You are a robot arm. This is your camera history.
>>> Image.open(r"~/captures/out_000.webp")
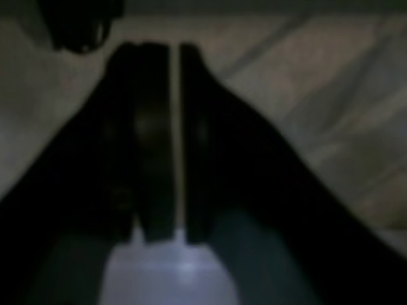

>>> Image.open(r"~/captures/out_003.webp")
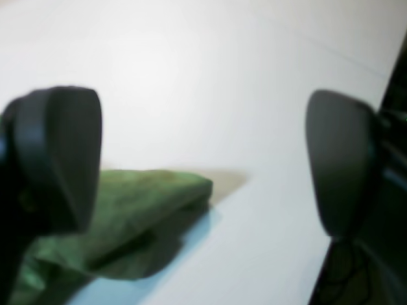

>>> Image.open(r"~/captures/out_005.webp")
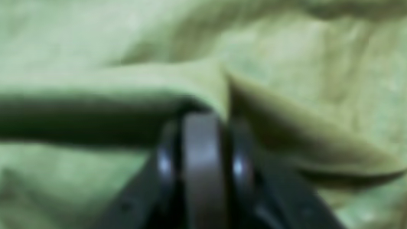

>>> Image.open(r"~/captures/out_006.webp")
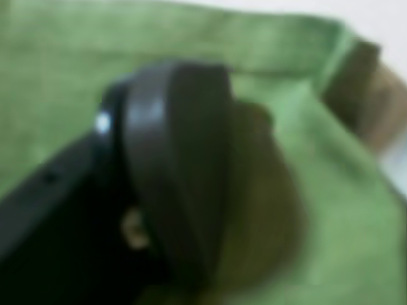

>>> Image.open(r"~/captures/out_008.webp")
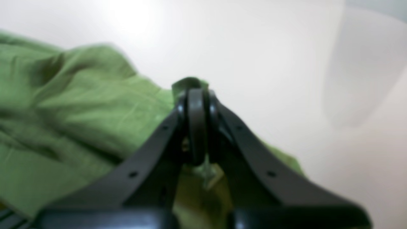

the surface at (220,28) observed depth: 20.1 centimeters
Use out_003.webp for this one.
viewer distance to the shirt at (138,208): 26.2 centimeters
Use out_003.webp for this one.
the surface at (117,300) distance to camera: 26.3 centimeters
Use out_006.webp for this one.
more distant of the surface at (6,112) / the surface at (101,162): the surface at (6,112)
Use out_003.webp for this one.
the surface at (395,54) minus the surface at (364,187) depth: 42.6 centimeters
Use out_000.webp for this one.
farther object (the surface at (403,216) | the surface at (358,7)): the surface at (403,216)
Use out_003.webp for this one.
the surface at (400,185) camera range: 6.6 centimeters
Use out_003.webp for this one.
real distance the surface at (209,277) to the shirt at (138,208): 8.1 centimeters
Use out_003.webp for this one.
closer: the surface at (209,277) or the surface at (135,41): the surface at (209,277)
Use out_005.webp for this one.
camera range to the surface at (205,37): 15.3 centimeters
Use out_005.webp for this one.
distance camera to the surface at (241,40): 15.4 centimeters
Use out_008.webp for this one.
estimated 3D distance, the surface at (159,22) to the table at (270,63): 13.7 centimeters
